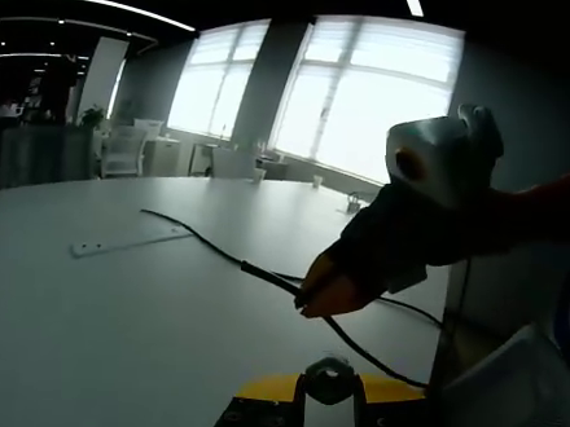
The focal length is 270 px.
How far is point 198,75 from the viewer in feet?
14.06

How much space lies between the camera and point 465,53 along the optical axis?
1916 millimetres

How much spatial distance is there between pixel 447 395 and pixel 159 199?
0.92m

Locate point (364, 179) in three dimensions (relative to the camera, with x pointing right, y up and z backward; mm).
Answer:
(790, 358, -2677)

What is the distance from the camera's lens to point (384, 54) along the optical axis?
251.1cm

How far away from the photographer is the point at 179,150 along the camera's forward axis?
3.65m

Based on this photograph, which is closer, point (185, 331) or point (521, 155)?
point (185, 331)

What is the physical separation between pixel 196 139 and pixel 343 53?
8.458 feet

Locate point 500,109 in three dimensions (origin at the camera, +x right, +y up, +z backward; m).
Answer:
(1.849, 1.035, -1.775)

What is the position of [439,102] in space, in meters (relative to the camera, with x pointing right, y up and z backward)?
(1.428, 1.133, -2.203)

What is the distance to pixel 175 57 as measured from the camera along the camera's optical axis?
185.57 inches

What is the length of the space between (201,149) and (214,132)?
63.4 centimetres

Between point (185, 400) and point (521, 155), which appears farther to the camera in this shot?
point (521, 155)

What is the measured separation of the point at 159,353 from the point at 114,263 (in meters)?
0.24

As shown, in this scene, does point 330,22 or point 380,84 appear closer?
point 380,84

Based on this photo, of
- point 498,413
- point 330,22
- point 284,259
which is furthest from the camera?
point 330,22

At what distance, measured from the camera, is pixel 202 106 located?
417.3 centimetres

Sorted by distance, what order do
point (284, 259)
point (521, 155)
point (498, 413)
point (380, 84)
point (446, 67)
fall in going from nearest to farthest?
point (498, 413)
point (284, 259)
point (521, 155)
point (446, 67)
point (380, 84)

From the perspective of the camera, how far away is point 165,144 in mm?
3448

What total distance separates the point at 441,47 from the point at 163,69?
519.5cm

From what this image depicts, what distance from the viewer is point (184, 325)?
335 mm

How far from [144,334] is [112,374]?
81 mm

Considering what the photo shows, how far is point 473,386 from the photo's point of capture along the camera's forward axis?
0.764 feet
